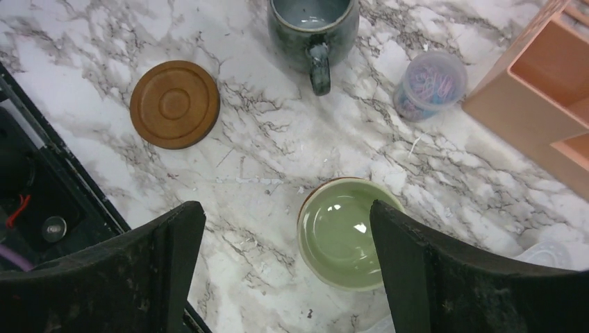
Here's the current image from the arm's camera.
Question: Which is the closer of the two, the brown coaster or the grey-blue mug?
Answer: the grey-blue mug

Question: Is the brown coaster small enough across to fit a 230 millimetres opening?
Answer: yes

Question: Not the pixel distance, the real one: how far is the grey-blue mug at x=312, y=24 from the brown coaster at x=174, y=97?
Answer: 185 millimetres

